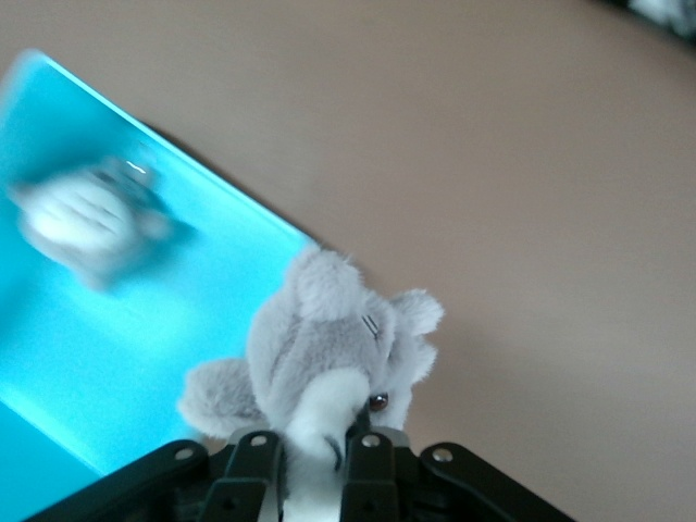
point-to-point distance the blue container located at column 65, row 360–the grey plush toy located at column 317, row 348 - 37.8 centimeters.
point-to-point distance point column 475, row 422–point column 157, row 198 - 35.6 centimeters.
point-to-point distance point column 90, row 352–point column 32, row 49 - 28.8 centimeters.
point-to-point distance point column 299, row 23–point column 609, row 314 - 37.5 centimeters.
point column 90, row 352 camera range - 39.9 centimeters.
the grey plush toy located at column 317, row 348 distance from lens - 13.8 centimeters.
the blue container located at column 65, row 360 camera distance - 40.2 centimeters.
